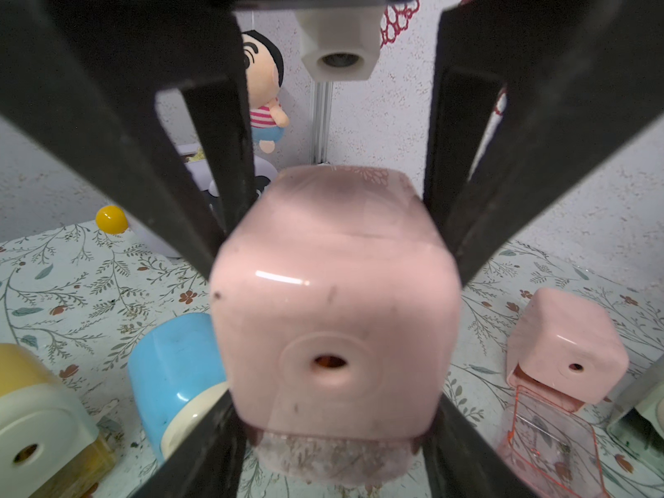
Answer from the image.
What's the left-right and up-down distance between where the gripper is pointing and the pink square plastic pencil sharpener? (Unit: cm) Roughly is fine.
left 0; up 6
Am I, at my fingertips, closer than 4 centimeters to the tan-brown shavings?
Yes
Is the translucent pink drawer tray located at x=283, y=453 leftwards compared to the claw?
Yes
